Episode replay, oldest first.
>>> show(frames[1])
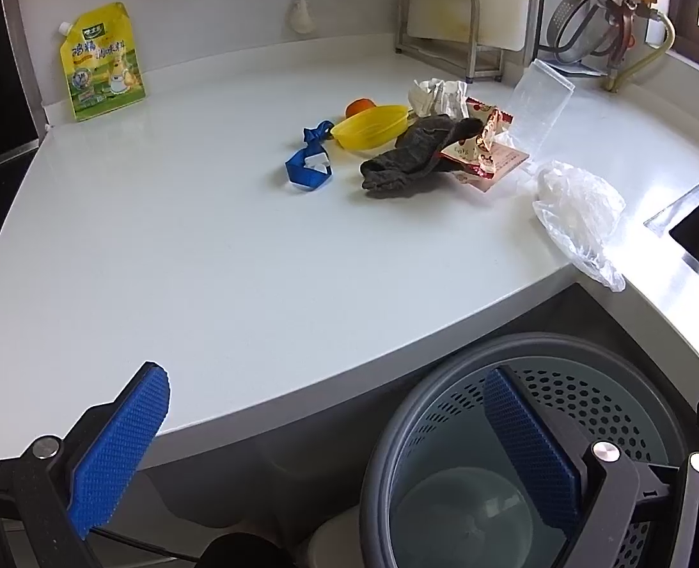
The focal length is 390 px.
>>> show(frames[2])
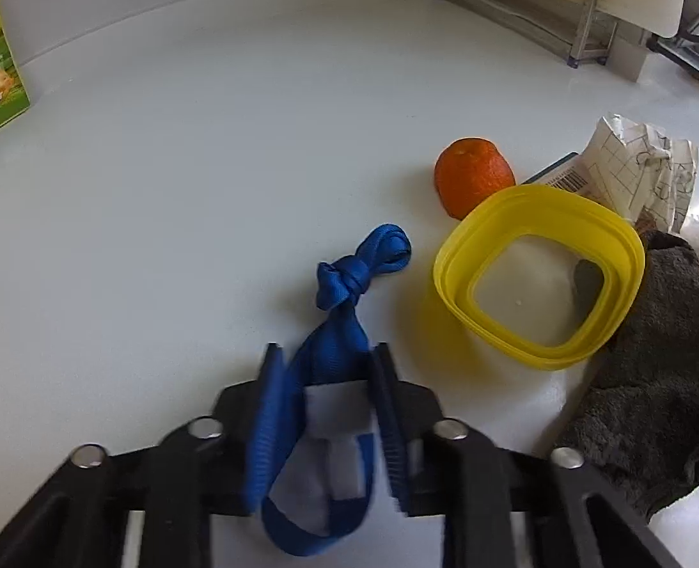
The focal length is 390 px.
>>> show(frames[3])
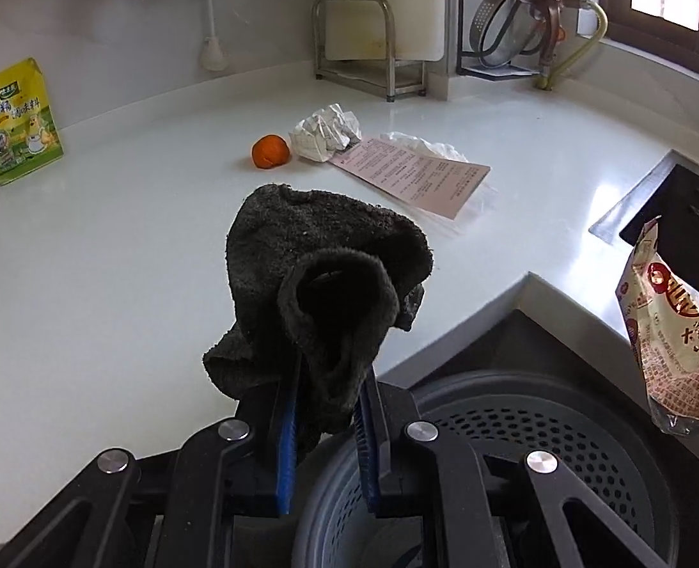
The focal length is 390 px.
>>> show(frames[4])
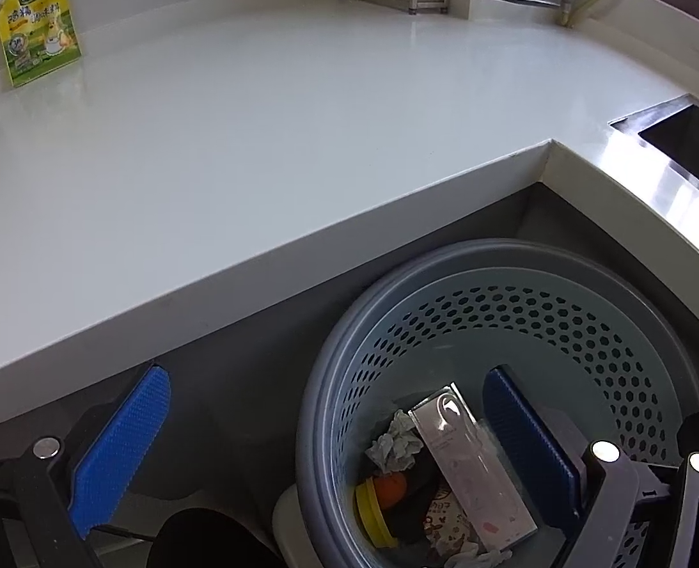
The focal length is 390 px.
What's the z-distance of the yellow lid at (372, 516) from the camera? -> approximately 30.4 cm
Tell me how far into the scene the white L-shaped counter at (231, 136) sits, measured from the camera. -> approximately 22.5 cm
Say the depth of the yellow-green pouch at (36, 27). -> approximately 34.8 cm
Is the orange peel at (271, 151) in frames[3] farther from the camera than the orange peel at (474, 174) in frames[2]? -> yep
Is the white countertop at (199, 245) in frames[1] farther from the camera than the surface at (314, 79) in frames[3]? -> nope
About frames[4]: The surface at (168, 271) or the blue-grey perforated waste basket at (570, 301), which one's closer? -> the surface at (168, 271)
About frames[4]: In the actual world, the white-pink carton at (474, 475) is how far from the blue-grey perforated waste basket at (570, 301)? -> approximately 18.6 cm
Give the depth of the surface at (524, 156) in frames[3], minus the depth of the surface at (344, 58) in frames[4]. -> 8.3 cm
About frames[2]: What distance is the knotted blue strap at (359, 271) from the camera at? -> approximately 13.9 cm
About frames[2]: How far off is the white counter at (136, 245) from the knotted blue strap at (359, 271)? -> approximately 10.4 cm
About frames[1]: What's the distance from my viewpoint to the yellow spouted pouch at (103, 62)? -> approximately 45.2 cm
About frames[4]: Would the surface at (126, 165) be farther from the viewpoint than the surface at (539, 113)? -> nope
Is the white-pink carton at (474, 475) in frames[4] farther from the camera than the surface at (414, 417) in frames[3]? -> yep
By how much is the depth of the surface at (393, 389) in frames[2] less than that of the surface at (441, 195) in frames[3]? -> 20.1 cm
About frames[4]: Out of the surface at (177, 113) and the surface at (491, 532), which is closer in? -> the surface at (177, 113)
